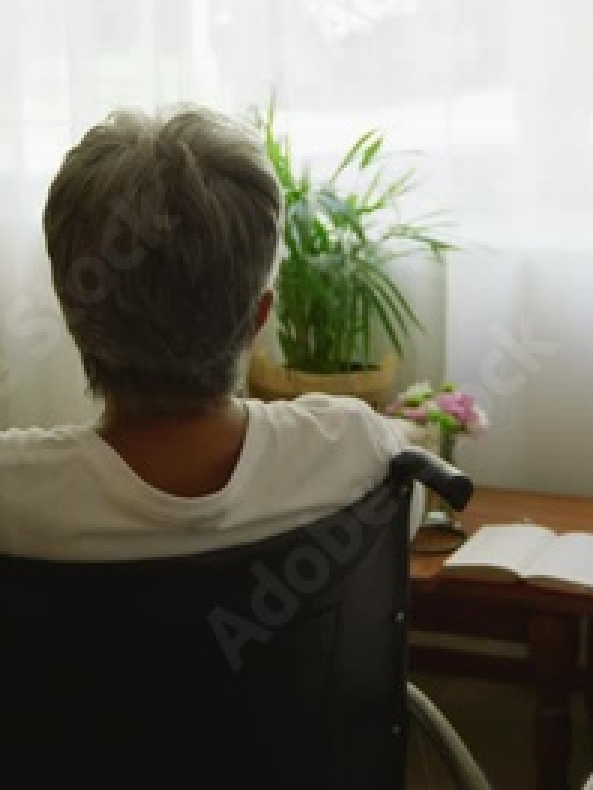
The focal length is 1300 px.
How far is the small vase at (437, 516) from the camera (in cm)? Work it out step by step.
Endpoints: (455, 434), (432, 554)
Real size: about 21.0 cm
Size in pixels = sqrt((455 - 432)^2 + (554 - 434)^2) = 122 px
Depth = focal length * real size / size in pixels = 1300 * 21.0 / 122 = 223.8 cm
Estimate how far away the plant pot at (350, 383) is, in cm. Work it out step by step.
Endpoints: (247, 376), (395, 382)
Real size: about 27.1 cm
Size in pixels = sqrt((395 - 247)^2 + (382 - 376)^2) = 148 px
Depth = focal length * real size / size in pixels = 1300 * 27.1 / 148 = 238.0 cm
